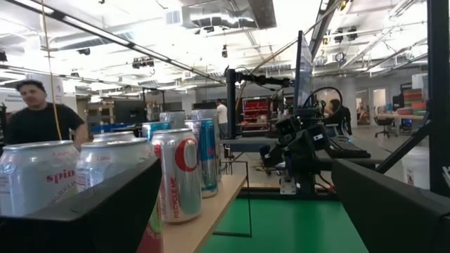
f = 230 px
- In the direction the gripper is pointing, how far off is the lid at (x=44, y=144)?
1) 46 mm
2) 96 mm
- 2
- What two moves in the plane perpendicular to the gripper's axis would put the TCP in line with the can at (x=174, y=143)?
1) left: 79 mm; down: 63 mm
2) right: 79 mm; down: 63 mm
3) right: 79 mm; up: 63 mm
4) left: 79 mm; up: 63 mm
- 1
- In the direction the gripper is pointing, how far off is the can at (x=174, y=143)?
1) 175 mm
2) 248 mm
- 1
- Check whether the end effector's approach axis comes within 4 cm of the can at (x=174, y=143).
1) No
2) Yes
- 1
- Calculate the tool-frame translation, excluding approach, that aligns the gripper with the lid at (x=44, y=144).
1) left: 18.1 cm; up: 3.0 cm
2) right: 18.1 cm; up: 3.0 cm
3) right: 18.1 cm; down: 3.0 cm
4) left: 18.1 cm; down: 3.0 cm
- 4
